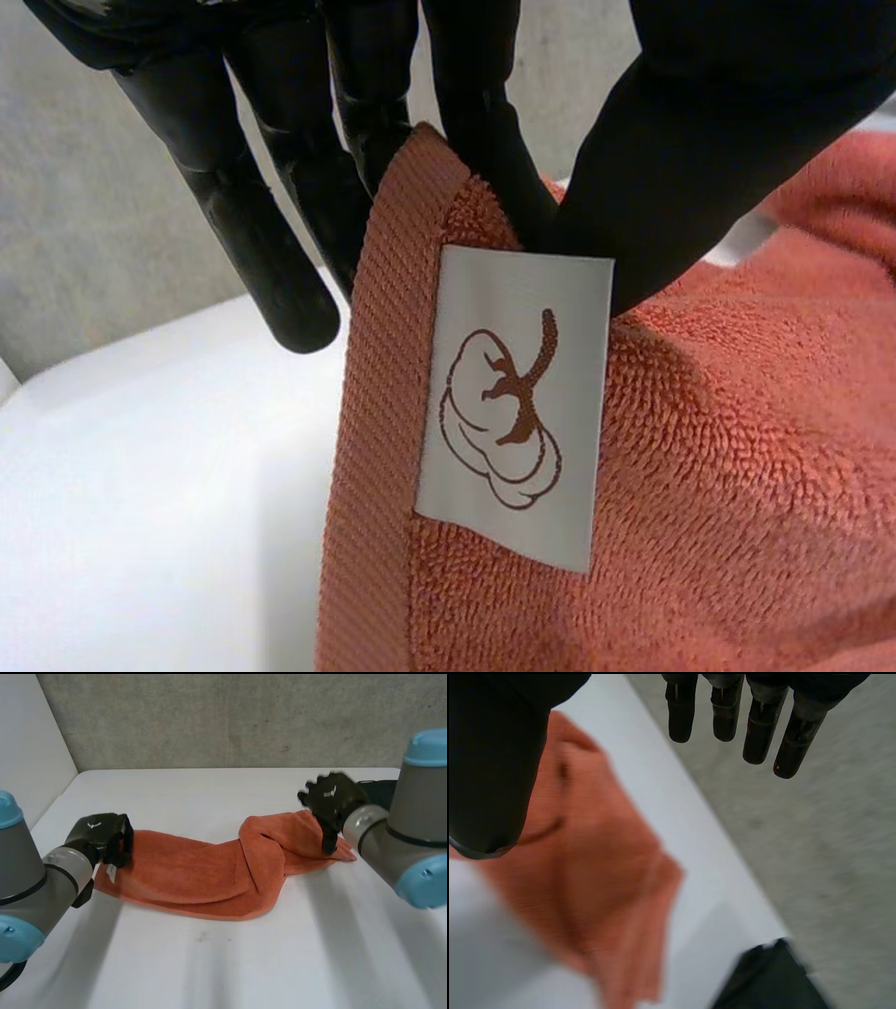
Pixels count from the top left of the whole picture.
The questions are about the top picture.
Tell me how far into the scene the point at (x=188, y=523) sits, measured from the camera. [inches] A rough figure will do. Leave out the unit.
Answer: 11
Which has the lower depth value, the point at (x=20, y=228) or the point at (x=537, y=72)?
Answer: point at (x=20, y=228)
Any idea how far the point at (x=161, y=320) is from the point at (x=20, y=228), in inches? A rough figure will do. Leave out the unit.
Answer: 6
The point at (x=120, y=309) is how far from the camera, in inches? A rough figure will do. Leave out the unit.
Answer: 24
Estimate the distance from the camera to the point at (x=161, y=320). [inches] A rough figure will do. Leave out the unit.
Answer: 25
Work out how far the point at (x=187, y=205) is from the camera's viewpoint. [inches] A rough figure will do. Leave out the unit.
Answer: 24
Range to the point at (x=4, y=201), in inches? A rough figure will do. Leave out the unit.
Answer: 22
